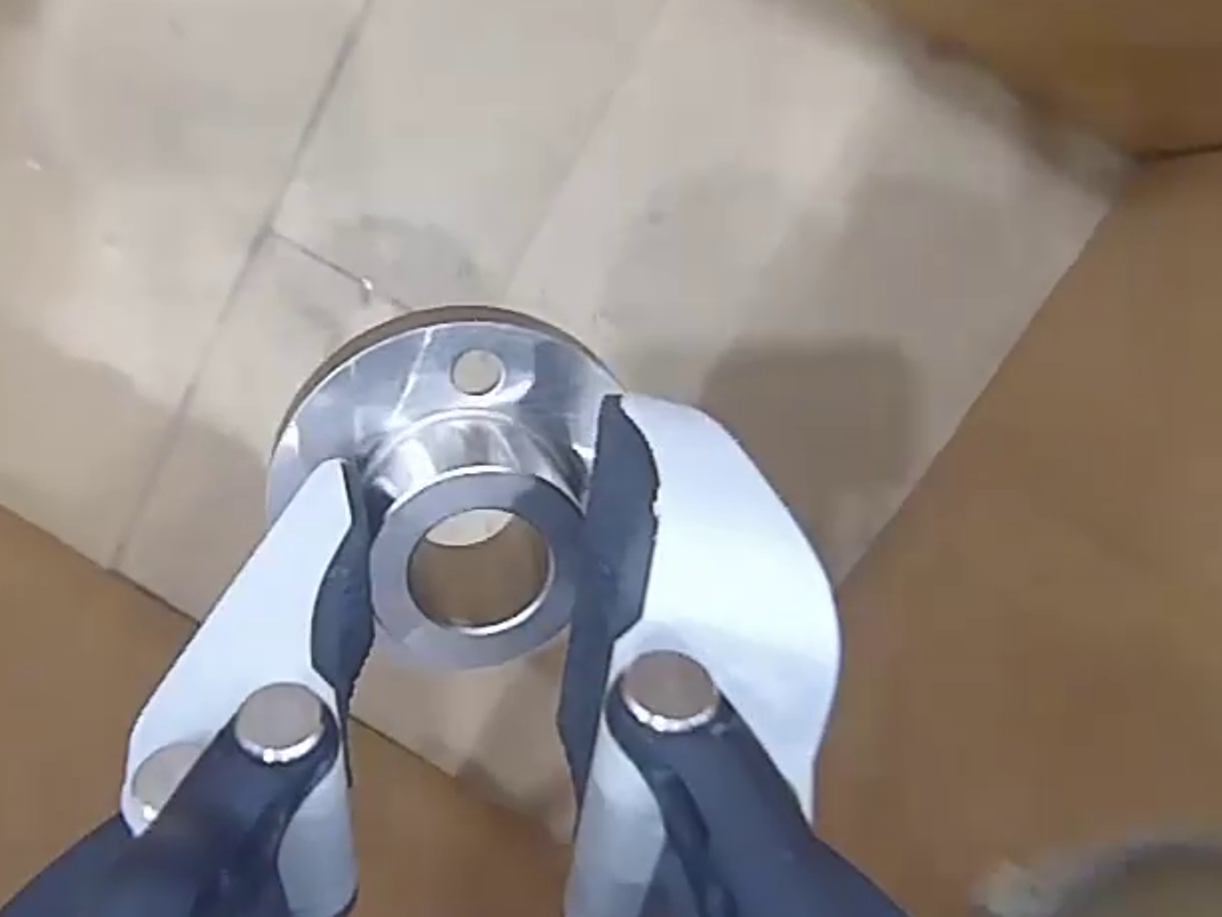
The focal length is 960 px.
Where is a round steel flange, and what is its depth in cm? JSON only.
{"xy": [462, 422], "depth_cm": 12.5}
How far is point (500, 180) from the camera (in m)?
0.23
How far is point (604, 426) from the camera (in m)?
0.12
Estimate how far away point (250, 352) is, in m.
0.26
